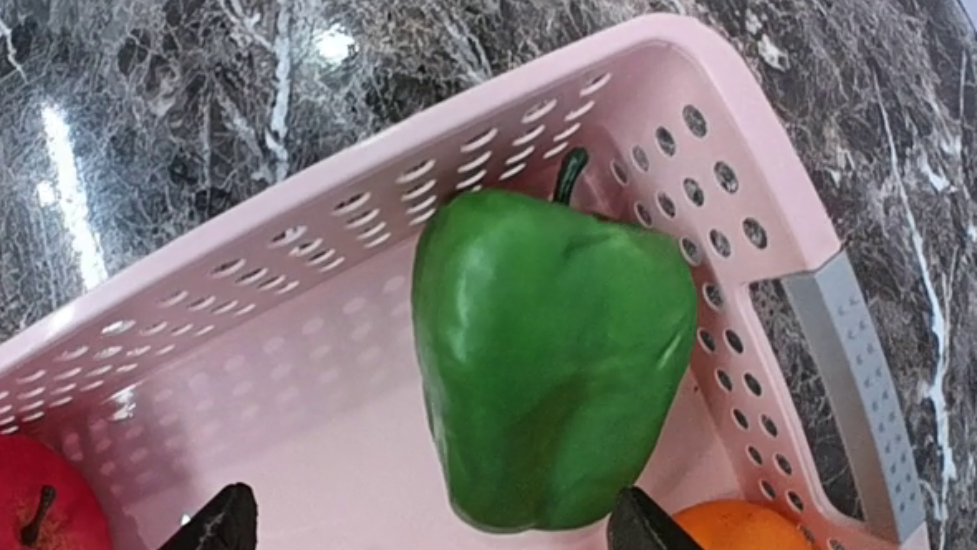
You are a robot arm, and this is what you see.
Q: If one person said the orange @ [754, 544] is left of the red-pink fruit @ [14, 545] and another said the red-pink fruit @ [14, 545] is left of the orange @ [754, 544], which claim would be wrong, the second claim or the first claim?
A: The first claim
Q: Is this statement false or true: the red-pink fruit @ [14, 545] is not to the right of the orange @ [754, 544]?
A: True
